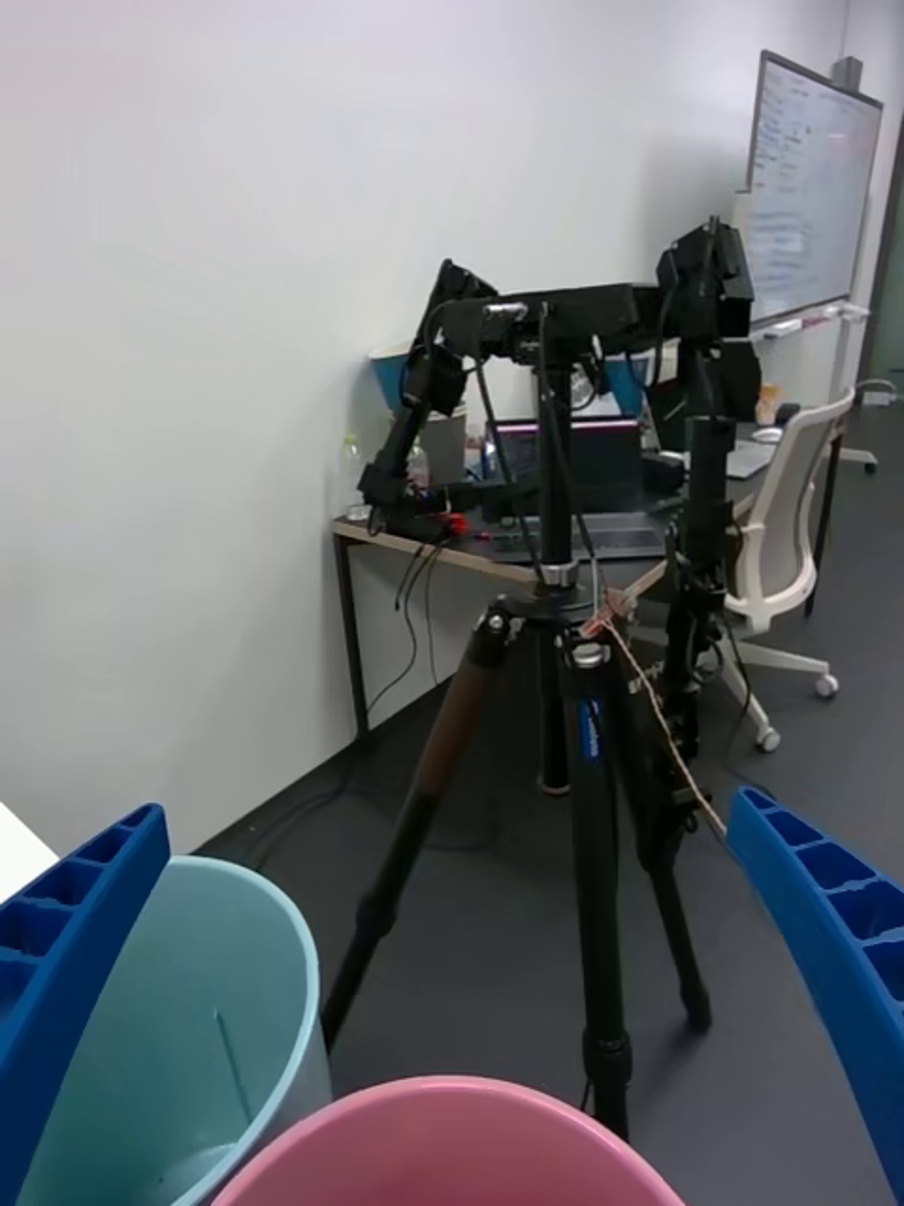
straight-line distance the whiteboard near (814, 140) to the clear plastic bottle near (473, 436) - 2197 millimetres
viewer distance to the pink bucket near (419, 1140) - 247 millimetres
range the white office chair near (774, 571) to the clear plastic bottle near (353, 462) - 1188 millimetres
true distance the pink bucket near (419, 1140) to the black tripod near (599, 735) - 492 millimetres
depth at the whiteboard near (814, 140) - 2970 millimetres
